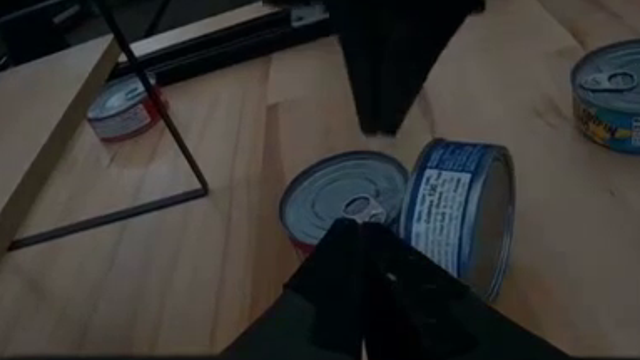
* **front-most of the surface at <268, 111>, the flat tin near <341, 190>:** the flat tin near <341, 190>
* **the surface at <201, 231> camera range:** 41 cm
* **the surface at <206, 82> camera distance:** 60 cm
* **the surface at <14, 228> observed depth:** 22 cm
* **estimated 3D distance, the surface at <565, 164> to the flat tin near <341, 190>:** 14 cm
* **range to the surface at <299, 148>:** 45 cm
